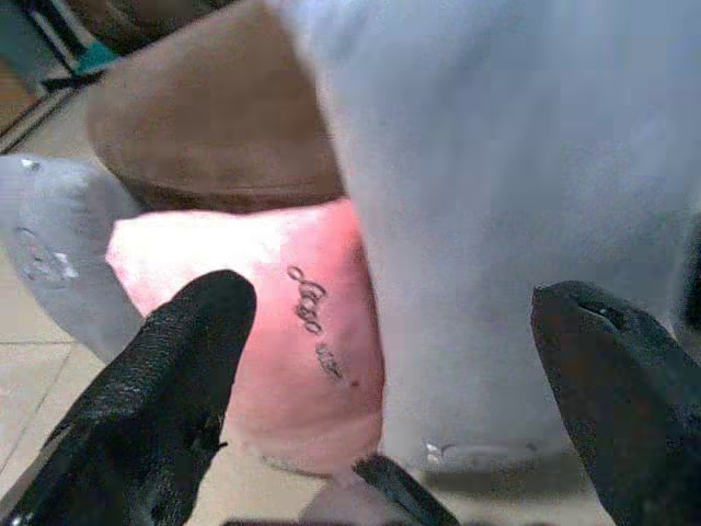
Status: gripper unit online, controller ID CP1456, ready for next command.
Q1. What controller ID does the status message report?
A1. CP1456

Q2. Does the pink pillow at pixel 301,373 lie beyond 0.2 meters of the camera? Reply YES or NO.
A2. YES

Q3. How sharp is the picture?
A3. Somewhat blurry and grainy

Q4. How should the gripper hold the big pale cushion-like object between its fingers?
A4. Squeeze it gently but firmly, since it is soft and can deform or slip.

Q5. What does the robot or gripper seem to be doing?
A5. Picking up or moving pillows

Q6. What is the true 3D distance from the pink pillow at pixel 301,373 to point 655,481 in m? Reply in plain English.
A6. A straight line from the pink pillow at pixel 301,373 to point 655,481 would be 0.283 meters long.

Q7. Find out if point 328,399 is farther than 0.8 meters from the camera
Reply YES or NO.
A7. NO

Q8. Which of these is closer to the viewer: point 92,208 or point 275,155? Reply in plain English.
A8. In this photo, of point 92,208 and point 275,155, the one closer to the camera is point 275,155.

